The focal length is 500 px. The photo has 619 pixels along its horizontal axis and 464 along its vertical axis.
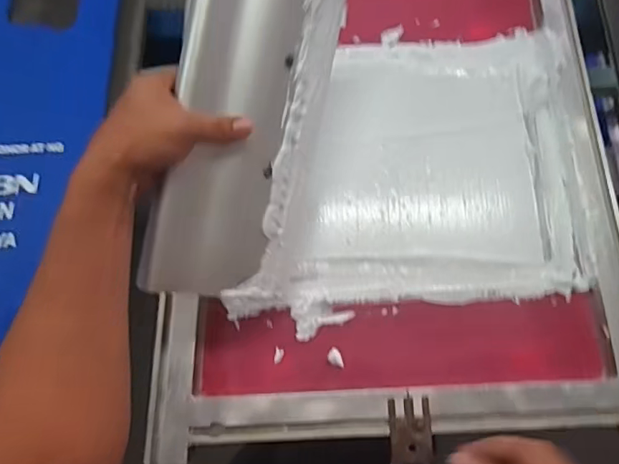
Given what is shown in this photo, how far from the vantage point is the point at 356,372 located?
1.682ft

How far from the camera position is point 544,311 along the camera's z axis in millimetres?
513

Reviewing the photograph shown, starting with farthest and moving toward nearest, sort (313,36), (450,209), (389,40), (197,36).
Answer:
1. (389,40)
2. (450,209)
3. (313,36)
4. (197,36)

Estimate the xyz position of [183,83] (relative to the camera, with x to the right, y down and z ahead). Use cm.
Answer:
(-10.1, -12.2, 40.9)

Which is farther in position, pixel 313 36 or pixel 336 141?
pixel 336 141

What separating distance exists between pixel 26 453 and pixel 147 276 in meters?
0.149

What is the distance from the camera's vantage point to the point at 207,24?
405mm

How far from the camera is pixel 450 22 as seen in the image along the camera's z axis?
2.015 ft

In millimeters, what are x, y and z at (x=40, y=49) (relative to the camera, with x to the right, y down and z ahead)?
(-326, -225, 629)

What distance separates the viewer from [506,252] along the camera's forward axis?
0.527 m

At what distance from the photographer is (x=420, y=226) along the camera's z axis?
543mm

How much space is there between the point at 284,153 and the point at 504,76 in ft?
1.028

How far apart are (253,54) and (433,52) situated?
280mm

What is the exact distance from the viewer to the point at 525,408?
459 millimetres

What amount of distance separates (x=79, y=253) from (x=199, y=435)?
217 mm

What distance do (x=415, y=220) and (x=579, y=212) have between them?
6.99 inches

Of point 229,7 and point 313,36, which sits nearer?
point 229,7

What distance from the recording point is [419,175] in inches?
21.98

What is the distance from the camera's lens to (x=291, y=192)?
0.474 meters

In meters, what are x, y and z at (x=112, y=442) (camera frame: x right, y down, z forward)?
(-0.126, 0.136, 0.347)

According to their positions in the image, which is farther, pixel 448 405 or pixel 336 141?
pixel 336 141

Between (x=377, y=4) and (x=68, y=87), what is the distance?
0.400 m

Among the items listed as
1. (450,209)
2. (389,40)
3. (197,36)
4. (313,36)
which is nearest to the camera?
(197,36)
